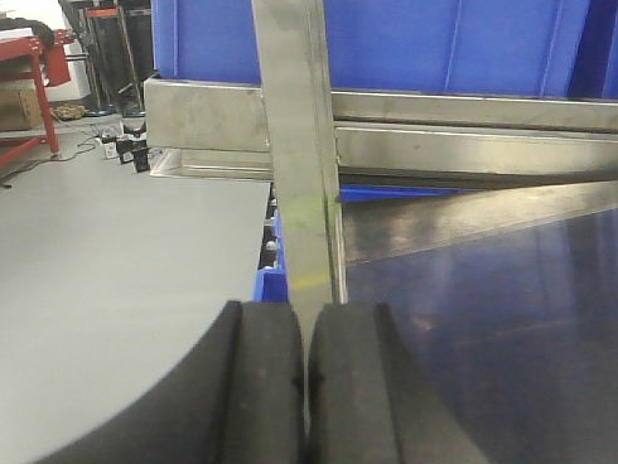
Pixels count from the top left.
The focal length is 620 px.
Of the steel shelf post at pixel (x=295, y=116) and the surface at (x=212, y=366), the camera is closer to the surface at (x=212, y=366).
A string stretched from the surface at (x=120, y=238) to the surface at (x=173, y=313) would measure 68.1 cm.
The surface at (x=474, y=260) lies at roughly 47.0 cm from the camera.
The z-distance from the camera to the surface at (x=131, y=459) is 6.9 cm.
